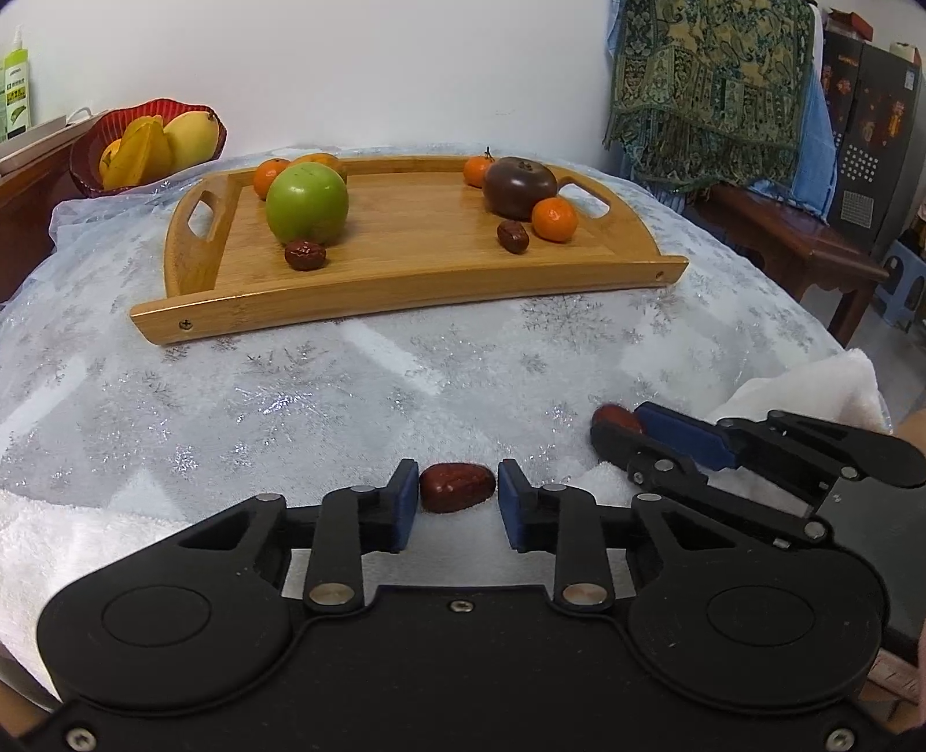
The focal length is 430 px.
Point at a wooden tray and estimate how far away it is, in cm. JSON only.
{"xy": [404, 288], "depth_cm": 23.8}
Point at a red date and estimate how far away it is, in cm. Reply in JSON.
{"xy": [456, 494], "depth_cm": 15.3}
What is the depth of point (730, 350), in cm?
27.7
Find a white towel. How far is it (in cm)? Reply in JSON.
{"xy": [811, 387], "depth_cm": 20.0}
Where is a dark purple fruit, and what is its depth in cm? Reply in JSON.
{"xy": [519, 180], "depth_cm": 33.2}
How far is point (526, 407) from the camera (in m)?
0.214
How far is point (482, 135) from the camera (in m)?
0.728
